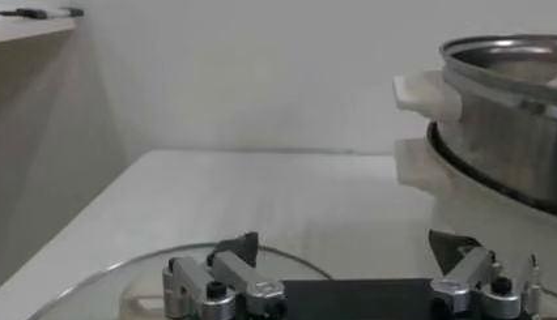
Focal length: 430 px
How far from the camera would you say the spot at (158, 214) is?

About 0.540m.

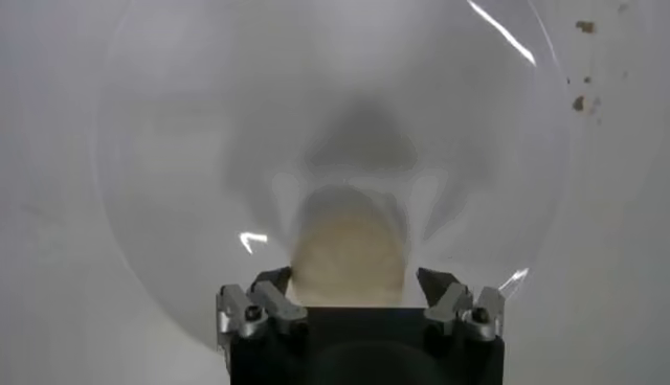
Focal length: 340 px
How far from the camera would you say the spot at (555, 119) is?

About 0.254m.

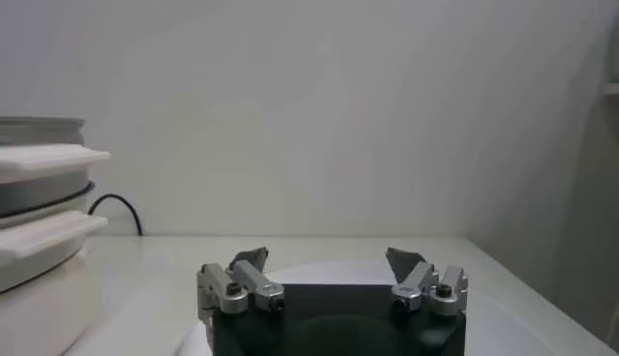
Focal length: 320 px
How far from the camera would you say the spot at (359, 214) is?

About 0.610m.

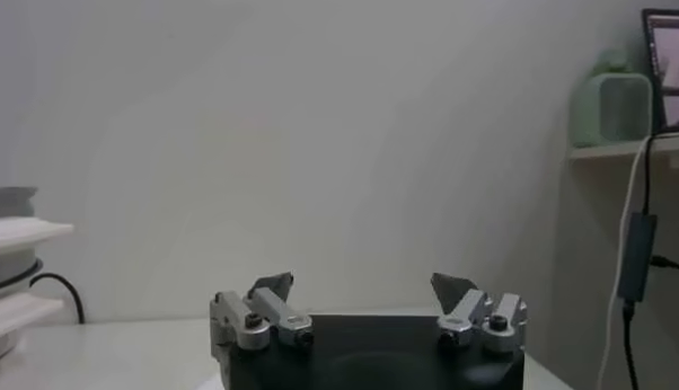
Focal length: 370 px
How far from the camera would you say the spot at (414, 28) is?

About 0.637m.

